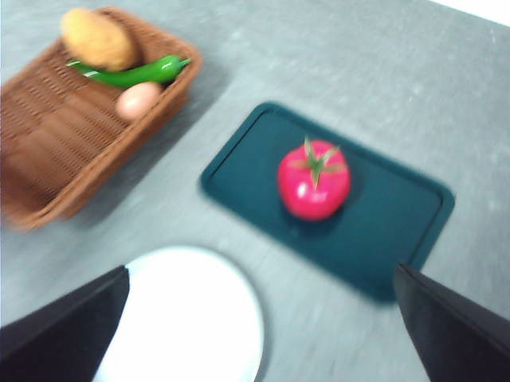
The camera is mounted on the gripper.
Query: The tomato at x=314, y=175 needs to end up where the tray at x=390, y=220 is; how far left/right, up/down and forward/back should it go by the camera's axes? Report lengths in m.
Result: right by 0.09 m; down by 0.05 m; forward by 0.05 m
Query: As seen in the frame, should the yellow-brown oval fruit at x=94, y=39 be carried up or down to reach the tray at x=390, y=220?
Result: down
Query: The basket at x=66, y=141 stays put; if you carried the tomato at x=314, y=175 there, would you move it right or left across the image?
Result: left
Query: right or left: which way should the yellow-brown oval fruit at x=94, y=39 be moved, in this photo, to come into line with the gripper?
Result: right
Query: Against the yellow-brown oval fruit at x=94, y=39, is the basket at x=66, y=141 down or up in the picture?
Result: down
